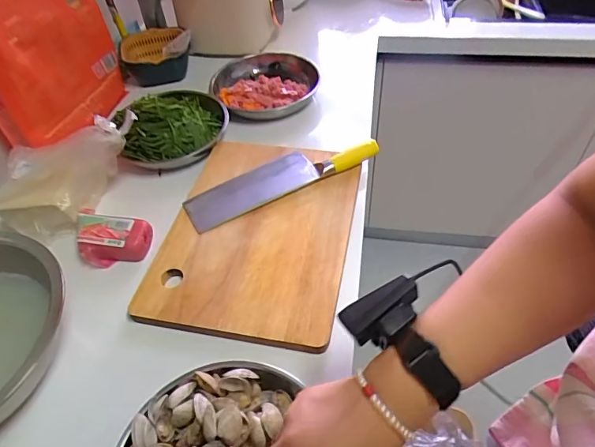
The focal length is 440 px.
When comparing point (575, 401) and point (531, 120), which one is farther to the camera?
point (531, 120)

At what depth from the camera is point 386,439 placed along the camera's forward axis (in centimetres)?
33.0

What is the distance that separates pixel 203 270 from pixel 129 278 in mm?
124

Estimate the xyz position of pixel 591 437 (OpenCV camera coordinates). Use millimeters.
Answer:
(194, 141, 290)

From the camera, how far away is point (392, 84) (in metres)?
1.147

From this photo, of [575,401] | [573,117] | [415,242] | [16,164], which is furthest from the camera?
[415,242]

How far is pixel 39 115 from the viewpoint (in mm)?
714

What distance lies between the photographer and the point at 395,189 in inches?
55.83

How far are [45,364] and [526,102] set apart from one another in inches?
49.21

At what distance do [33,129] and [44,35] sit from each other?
0.504 feet

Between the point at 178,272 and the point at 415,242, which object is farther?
the point at 415,242

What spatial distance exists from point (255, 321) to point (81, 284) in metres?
0.263

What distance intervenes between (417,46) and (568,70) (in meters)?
0.388

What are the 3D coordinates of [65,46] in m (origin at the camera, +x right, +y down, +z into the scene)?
(-0.397, -0.304, 0.754)

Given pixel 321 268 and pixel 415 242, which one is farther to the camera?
pixel 415 242

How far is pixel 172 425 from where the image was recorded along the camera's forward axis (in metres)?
0.422

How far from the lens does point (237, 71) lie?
0.936m

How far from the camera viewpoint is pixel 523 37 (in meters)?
1.089

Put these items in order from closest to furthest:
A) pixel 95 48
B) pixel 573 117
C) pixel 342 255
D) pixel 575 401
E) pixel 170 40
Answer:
pixel 575 401
pixel 342 255
pixel 95 48
pixel 170 40
pixel 573 117

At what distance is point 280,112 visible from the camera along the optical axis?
32.98 inches

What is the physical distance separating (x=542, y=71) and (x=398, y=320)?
41.02 inches

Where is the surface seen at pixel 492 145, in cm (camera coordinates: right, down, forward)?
(58.9, -23.4, 132.6)

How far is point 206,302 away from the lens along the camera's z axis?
1.815 feet
